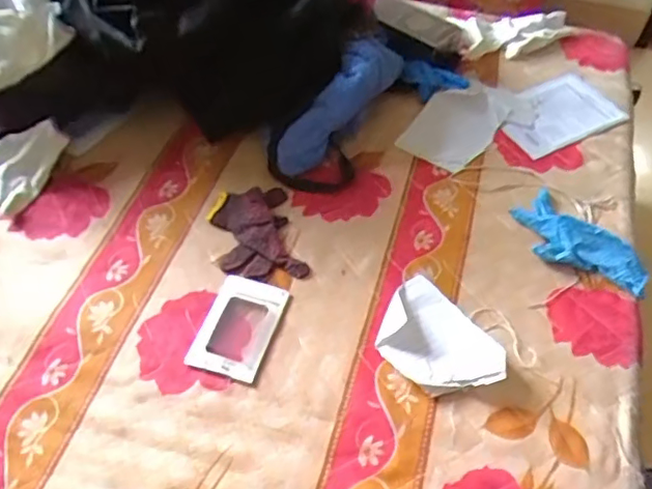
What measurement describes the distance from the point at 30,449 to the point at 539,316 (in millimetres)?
638

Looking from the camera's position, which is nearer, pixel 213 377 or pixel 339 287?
pixel 213 377

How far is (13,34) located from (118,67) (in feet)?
0.487

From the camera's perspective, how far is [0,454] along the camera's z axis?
0.661 m

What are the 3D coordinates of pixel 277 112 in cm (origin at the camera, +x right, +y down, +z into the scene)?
(-10.6, -28.7, 129.4)

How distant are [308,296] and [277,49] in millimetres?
500

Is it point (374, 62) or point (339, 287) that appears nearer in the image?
point (339, 287)

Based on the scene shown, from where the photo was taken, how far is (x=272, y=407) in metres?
0.697

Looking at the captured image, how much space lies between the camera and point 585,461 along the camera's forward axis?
0.663 m

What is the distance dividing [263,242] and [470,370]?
32.4 cm

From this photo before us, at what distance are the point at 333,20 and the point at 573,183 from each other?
0.509 metres

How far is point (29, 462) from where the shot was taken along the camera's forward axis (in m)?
0.658

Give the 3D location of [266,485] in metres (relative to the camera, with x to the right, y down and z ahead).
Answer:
(-0.064, 0.261, 0.644)

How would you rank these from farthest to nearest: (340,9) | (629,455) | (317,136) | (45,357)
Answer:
(340,9), (317,136), (45,357), (629,455)

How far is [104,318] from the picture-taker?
0.767 m

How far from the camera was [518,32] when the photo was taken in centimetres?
115.7

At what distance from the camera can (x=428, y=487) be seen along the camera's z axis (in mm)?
647

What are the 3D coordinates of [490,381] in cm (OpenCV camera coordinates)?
(19.5, 16.2, 70.4)

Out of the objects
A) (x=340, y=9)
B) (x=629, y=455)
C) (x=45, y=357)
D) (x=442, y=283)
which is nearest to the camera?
(x=629, y=455)

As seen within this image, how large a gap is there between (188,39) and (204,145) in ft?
0.526

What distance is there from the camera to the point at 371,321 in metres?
0.774

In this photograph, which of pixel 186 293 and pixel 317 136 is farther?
pixel 317 136

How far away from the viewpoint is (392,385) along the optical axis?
2.345ft
